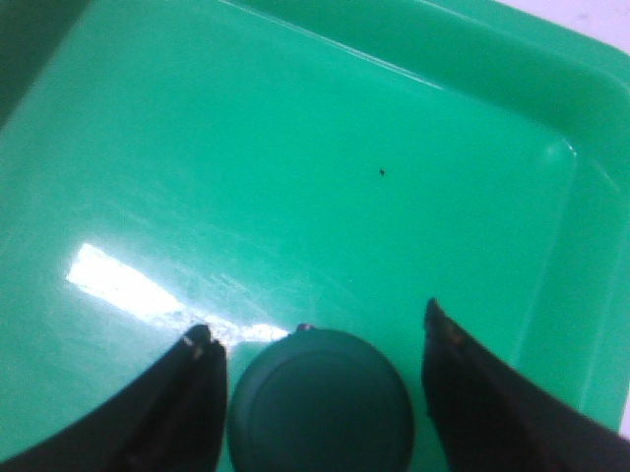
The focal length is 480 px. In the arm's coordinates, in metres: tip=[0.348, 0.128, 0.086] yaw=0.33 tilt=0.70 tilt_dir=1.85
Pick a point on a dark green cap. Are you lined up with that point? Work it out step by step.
Dark green cap: pixel (320, 403)
Spot straight below the gripper: (324, 357)
Offset right in the picture ≈ -0.001 m
Offset up in the picture ≈ -0.010 m
Picture right, in the arm's axes = (cos(yaw), sin(yaw)) = (cos(0.33), sin(0.33)) = (0.946, 0.324)
Picture up, in the arm's axes = (-sin(yaw), cos(yaw)) = (-0.324, 0.946)
Move = offset right × picture right + offset up × picture up = -0.001 × (0.946, 0.324) + (-0.010) × (-0.324, 0.946) = (0.002, -0.010) m
Target = tip + move = (0.348, 0.128) + (0.002, -0.010) = (0.350, 0.118) m
Distance to move = √(0.002² + (-0.010)²) = 0.010 m
Lined up (within 0.02 m)? 0.010 < 0.02, so yes
